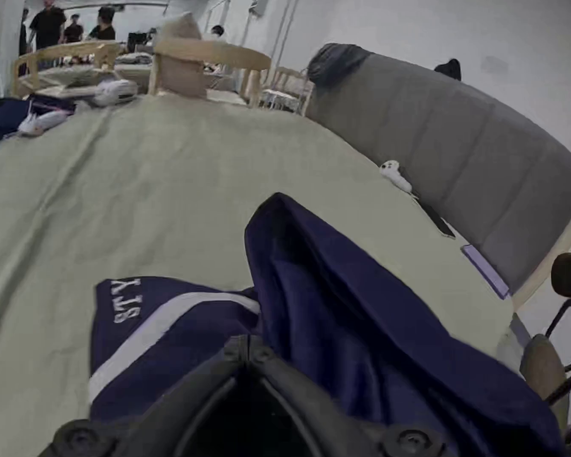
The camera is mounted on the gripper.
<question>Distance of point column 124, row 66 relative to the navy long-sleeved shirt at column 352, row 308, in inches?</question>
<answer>90.9 inches</answer>
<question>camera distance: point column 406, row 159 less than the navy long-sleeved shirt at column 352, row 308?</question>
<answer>no</answer>
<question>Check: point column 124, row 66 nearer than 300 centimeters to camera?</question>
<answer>yes</answer>
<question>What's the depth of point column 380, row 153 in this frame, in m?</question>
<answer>0.783 meters</answer>
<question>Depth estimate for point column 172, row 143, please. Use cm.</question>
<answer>42.1 centimeters</answer>
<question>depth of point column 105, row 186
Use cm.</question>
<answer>26.1 centimeters</answer>
